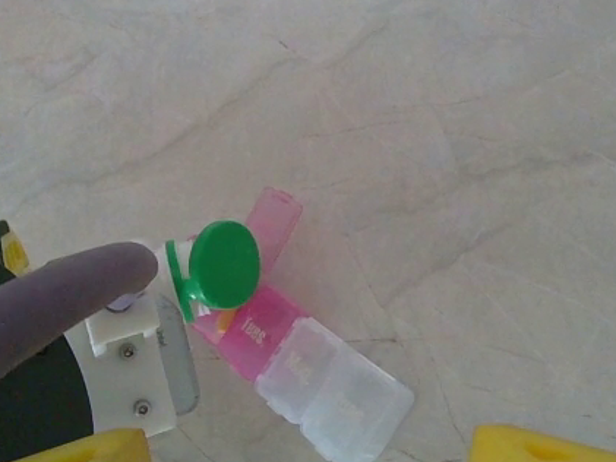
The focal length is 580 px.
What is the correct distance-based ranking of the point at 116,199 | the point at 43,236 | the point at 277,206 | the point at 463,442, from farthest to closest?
the point at 43,236, the point at 116,199, the point at 277,206, the point at 463,442

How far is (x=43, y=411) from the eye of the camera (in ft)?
0.35

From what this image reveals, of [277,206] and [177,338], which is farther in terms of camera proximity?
[277,206]

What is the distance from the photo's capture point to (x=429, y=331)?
243 mm

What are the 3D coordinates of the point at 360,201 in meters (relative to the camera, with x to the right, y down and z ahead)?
(0.026, -0.015, 0.285)

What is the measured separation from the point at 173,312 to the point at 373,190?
126 mm

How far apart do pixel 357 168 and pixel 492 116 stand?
0.226 feet

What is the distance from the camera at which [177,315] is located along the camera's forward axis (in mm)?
199

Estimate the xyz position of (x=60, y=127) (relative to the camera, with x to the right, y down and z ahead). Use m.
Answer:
(-0.195, -0.081, 0.451)

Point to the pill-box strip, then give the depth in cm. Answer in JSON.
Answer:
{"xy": [318, 367], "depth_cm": 23.0}

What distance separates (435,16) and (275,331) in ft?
0.60

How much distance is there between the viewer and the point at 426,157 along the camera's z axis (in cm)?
27.6

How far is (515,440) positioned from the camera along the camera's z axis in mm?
81

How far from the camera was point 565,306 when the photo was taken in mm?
221

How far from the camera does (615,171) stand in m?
0.23

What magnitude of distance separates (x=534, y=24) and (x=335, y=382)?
19.1 centimetres

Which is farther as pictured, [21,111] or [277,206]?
[21,111]

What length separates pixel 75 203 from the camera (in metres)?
0.40
